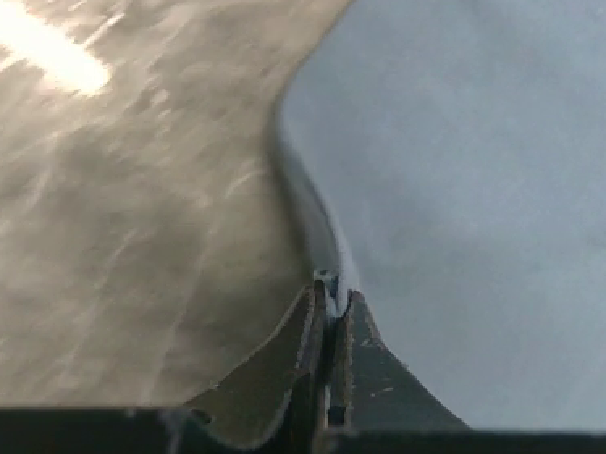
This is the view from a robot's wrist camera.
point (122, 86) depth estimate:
17.2 centimetres
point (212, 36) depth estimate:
17.9 centimetres
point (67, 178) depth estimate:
17.0 centimetres
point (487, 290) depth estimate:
22.5 centimetres
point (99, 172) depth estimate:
17.3 centimetres
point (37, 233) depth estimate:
16.9 centimetres
